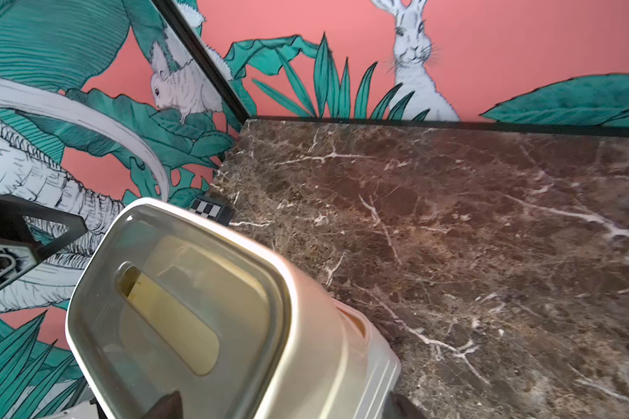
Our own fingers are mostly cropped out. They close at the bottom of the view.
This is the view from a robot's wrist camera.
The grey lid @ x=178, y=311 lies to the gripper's left.
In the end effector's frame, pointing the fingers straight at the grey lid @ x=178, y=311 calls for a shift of 0.063 meters left and 0.022 meters down.
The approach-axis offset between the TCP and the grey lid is 0.074 meters.
